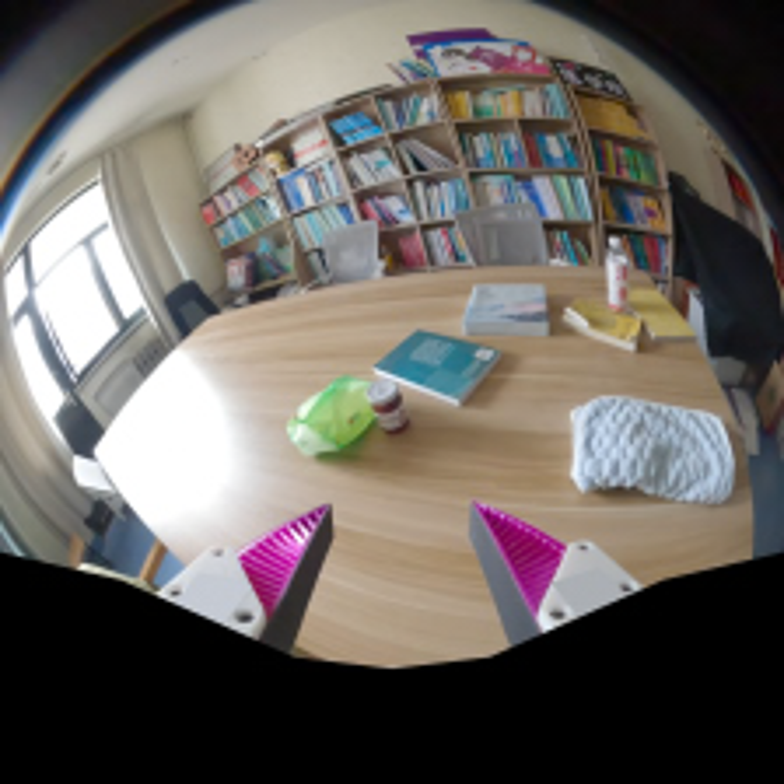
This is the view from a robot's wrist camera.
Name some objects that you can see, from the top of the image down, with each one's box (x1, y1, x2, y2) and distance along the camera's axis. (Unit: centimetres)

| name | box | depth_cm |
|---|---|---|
| wooden bookshelf | [220, 70, 672, 290] | 198.7 |
| wooden bookshelf | [200, 161, 308, 294] | 227.9 |
| gray chair | [455, 203, 550, 266] | 128.6 |
| gray chair | [322, 220, 385, 284] | 201.9 |
| plastic bottle | [606, 238, 630, 312] | 54.8 |
| black chair | [164, 280, 220, 336] | 206.2 |
| gray book | [462, 284, 550, 336] | 71.4 |
| yellow book | [564, 298, 640, 350] | 61.0 |
| teal book | [374, 329, 500, 406] | 63.0 |
| green plastic bag | [287, 374, 374, 455] | 55.4 |
| small brown jar | [368, 378, 410, 434] | 51.1 |

